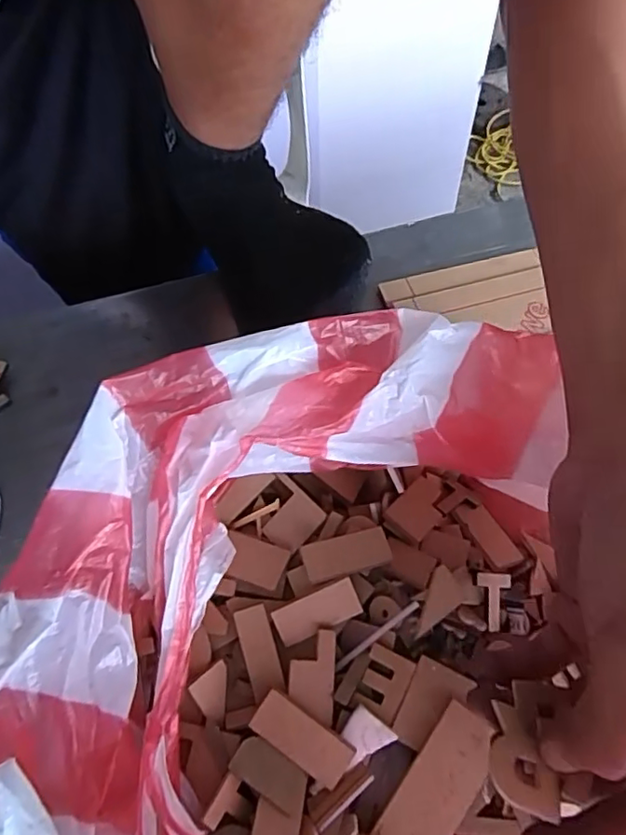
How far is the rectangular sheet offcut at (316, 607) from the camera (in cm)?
26.0
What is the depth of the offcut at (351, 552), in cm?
26.7
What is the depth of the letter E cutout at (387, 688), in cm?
25.1
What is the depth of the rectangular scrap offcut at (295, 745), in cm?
23.8
